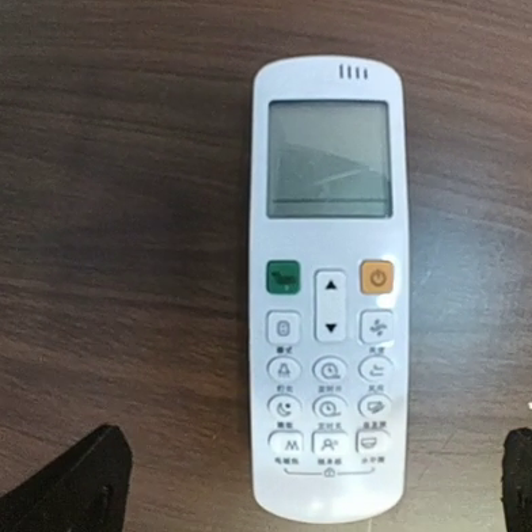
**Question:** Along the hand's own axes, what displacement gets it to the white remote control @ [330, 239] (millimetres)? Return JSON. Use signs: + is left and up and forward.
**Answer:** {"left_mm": -4, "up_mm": 29, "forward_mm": 53}

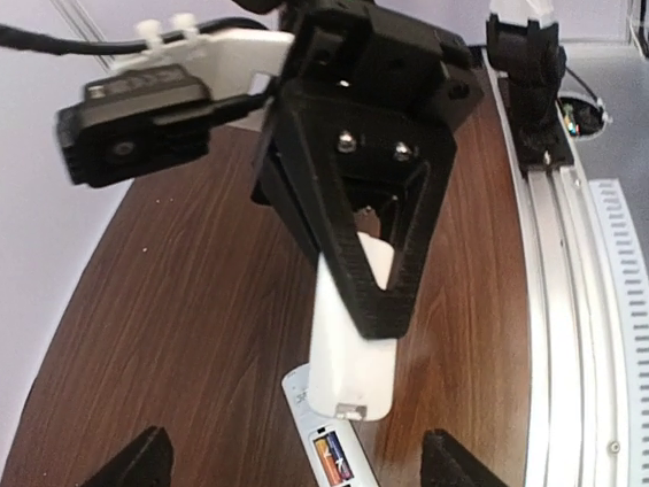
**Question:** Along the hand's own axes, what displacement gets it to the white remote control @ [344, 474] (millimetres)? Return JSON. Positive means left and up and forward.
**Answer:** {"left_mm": -40, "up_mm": -190, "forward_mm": 113}

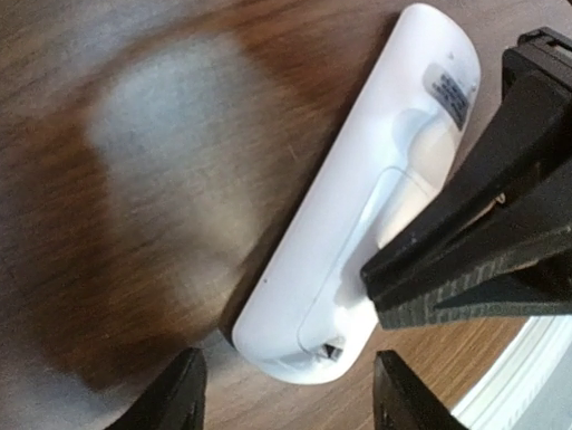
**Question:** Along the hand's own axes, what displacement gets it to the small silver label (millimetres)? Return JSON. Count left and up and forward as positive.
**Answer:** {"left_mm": -50, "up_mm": 66, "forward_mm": 56}

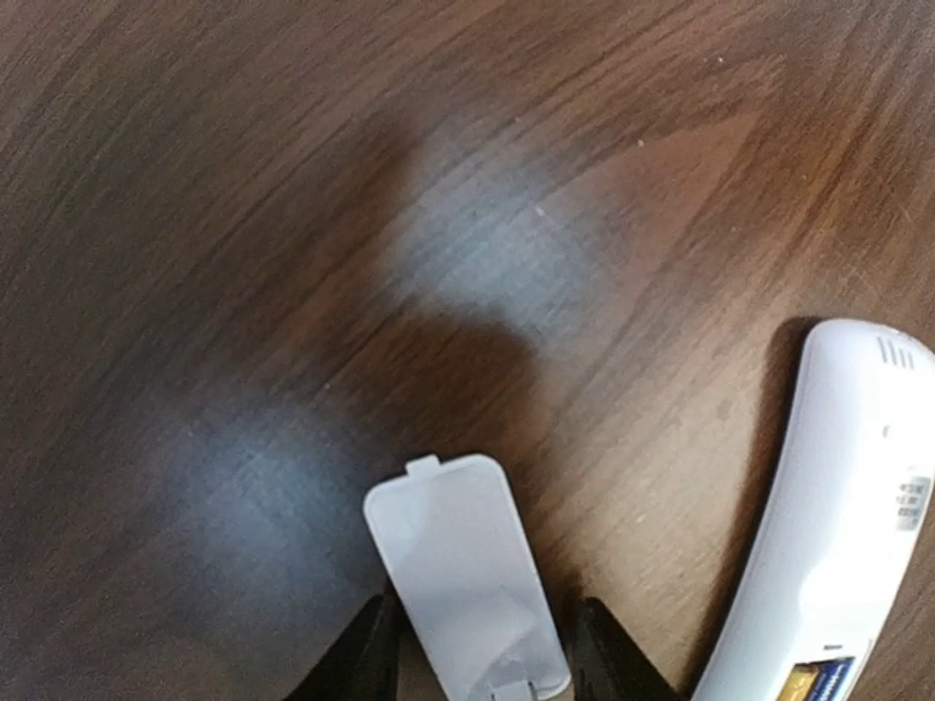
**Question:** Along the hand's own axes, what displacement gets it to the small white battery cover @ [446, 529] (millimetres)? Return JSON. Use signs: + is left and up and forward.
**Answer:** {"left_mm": 8, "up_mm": 21, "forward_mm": 6}

